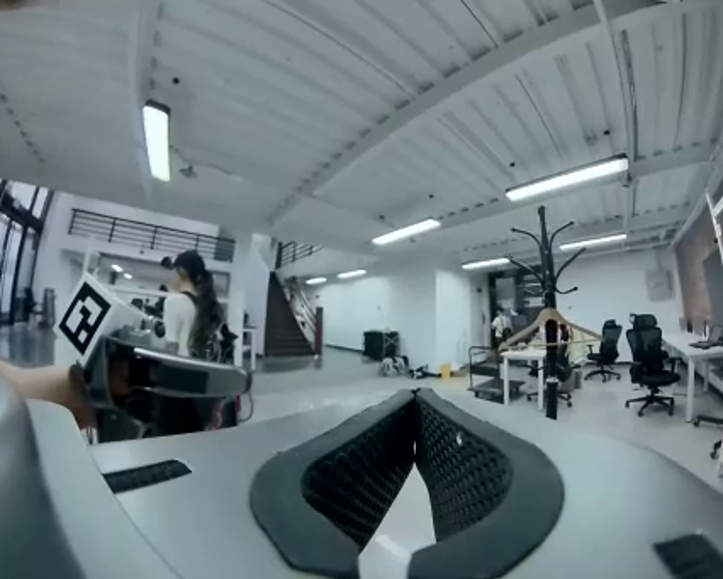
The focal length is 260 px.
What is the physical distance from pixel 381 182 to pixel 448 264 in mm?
3002

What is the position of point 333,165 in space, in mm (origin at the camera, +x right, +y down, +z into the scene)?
(-332, -1307, 2580)

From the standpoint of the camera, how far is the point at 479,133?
1.912m

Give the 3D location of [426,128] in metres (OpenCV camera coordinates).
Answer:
(0.532, -1.422, 1.951)

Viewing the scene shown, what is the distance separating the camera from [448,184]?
2856 mm

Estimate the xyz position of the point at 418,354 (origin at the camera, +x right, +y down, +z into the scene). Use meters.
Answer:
(1.202, 1.420, 5.428)

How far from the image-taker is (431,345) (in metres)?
5.183

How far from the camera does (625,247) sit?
3380 mm

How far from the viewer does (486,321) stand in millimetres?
5520

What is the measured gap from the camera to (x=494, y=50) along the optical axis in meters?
1.060

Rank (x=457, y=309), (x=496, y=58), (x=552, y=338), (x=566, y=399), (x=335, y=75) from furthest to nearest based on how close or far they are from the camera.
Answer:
(x=457, y=309) > (x=566, y=399) > (x=335, y=75) > (x=496, y=58) > (x=552, y=338)

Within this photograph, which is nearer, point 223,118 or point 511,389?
point 223,118

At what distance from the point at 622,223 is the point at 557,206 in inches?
57.21

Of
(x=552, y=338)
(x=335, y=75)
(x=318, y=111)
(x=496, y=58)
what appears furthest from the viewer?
(x=318, y=111)

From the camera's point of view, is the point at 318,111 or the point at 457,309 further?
the point at 457,309

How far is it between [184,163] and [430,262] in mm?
4541

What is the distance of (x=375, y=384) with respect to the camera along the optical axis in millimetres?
4763

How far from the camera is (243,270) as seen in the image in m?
4.107

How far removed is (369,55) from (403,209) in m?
2.498

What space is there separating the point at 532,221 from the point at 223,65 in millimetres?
4587

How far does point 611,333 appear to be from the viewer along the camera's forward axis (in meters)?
3.269

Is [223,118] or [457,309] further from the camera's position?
[457,309]

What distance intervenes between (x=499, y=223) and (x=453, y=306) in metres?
2.126
